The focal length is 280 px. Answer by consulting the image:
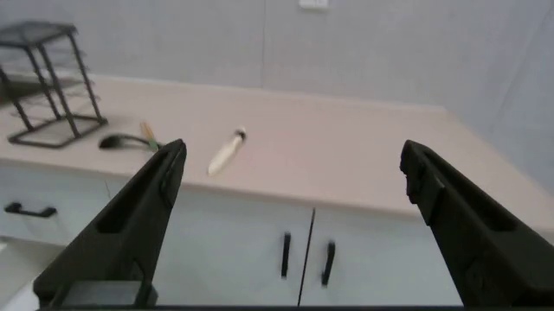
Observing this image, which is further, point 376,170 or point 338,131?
point 338,131

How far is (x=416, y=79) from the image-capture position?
2.988 ft

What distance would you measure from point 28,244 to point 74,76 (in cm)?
56.3

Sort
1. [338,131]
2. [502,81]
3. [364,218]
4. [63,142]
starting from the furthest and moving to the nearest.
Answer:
[502,81], [338,131], [63,142], [364,218]

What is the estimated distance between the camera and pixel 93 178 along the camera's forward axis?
1.657ft

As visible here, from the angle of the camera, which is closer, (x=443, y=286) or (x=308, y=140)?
(x=443, y=286)

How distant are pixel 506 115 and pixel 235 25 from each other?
0.928 metres

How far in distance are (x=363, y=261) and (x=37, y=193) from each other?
2.111 feet

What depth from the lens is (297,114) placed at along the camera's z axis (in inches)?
31.18

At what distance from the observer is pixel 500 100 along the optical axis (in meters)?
0.902

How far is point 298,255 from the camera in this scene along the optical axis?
0.513 meters

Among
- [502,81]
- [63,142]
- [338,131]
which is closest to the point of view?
[63,142]

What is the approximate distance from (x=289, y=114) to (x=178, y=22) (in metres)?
0.512

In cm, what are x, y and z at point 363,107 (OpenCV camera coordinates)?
(27.2, -15.2, 88.8)

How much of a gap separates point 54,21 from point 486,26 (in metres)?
1.418

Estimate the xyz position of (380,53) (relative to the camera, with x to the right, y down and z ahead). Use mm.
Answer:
(324, -323, 886)

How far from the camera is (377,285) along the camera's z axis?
515 mm

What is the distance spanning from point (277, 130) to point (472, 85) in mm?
669

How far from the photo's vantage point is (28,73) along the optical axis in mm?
976

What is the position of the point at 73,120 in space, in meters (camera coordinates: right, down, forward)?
(-0.434, -0.076, 0.598)

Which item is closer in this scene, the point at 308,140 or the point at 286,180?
the point at 286,180

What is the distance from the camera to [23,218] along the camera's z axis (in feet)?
2.023

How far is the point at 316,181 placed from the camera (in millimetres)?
508
